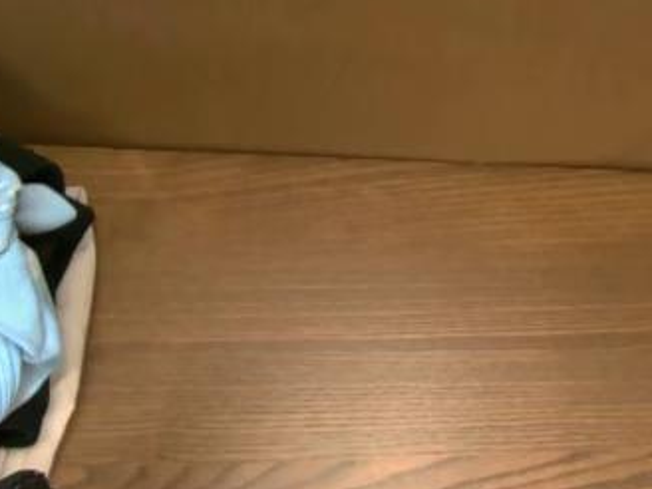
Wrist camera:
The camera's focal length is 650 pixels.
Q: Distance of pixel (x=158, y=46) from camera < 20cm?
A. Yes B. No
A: B. No
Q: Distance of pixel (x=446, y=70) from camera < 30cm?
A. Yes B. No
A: B. No
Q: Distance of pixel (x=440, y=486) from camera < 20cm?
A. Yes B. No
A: B. No
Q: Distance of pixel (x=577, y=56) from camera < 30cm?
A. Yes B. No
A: B. No
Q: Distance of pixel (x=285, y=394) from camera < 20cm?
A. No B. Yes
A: A. No
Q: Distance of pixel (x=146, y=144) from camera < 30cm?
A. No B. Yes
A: A. No
